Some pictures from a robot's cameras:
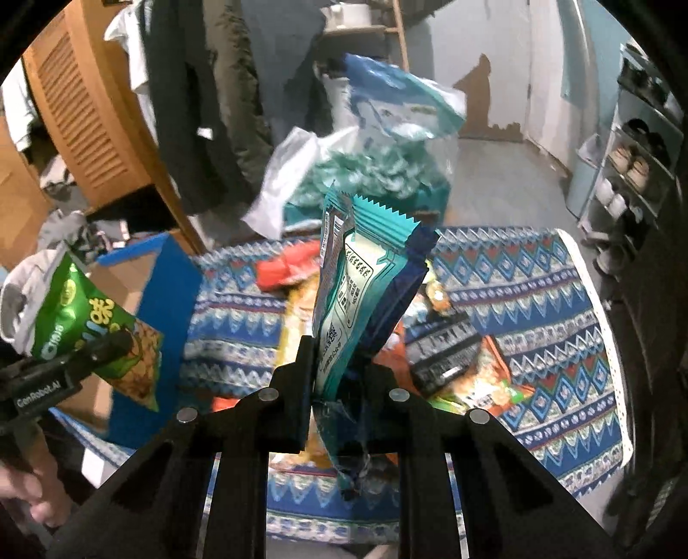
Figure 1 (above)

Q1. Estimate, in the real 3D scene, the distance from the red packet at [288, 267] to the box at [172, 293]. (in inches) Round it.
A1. 7 inches

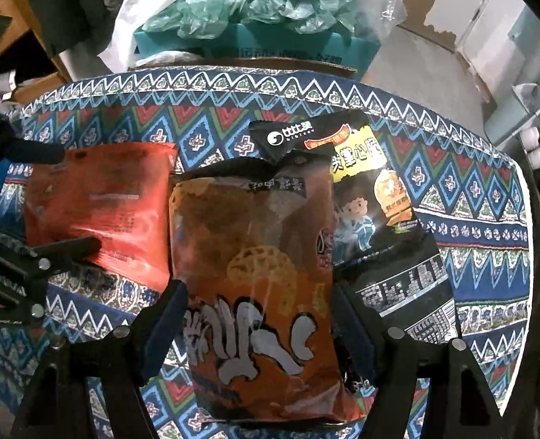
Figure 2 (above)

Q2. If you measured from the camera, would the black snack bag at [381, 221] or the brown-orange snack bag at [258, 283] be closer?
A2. the brown-orange snack bag

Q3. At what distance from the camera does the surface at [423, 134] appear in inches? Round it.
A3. 7 inches

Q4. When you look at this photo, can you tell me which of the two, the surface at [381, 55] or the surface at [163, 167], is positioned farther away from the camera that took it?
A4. the surface at [381, 55]

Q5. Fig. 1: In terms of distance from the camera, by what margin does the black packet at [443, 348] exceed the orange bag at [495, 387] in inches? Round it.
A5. 3 inches

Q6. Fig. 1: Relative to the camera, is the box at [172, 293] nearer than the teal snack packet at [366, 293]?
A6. no

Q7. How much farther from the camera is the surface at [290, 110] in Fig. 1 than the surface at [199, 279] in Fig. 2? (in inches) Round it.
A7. 14 inches

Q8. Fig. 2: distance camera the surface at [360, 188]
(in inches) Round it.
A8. 5 inches

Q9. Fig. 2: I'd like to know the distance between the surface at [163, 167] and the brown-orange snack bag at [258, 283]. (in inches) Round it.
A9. 4 inches

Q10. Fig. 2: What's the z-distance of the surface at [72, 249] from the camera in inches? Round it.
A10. 4 inches

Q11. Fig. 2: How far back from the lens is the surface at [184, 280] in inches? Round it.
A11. 4 inches

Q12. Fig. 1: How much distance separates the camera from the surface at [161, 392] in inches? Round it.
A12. 10 inches

